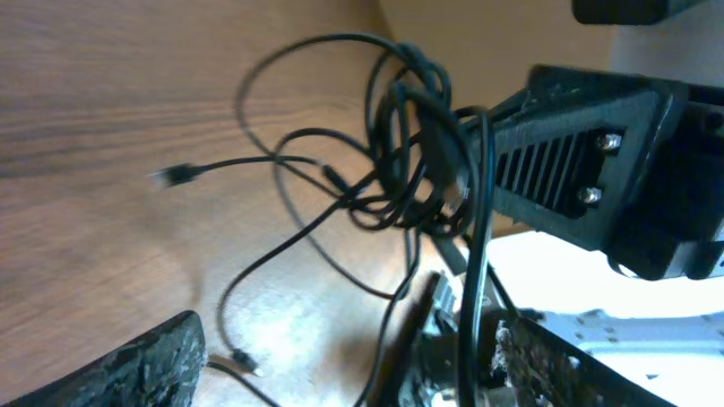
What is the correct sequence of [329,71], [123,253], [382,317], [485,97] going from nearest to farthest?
[123,253] → [382,317] → [329,71] → [485,97]

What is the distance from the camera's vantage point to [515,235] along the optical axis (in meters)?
0.92

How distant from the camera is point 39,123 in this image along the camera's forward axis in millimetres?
214

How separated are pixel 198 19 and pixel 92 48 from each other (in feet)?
0.40

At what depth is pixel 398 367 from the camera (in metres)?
0.45

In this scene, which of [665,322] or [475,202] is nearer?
[475,202]

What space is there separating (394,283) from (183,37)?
38.5 cm

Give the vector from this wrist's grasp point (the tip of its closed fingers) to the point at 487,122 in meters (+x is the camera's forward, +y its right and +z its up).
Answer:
(0.041, 0.047, 0.064)

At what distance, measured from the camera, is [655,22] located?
13.8 centimetres

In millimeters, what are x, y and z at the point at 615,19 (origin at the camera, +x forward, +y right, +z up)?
(150, 105, 76)

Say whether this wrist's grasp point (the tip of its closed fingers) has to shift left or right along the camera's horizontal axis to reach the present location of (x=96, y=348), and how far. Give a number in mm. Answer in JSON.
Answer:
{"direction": "left", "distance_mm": 150}

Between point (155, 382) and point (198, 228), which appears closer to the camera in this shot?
point (155, 382)

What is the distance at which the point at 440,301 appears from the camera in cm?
57.5

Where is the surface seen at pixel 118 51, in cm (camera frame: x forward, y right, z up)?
(27.0, -18.2, 11.4)

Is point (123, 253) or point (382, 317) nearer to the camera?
point (123, 253)

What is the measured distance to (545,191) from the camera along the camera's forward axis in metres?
0.15

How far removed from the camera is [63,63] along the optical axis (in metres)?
0.24

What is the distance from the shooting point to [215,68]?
35.0cm

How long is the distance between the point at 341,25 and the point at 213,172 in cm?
44.3

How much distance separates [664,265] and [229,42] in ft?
1.30

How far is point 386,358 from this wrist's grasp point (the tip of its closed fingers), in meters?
0.39

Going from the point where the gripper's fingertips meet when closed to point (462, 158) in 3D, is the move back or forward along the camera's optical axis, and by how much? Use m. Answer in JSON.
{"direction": "forward", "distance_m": 0.040}

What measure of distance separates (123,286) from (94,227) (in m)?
0.04

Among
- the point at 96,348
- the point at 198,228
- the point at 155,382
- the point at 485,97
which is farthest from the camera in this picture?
the point at 485,97

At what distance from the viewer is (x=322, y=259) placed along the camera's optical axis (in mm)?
403

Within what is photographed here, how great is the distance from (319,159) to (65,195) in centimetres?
27.5

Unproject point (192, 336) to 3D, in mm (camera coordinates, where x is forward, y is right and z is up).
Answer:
(87, -41, -32)
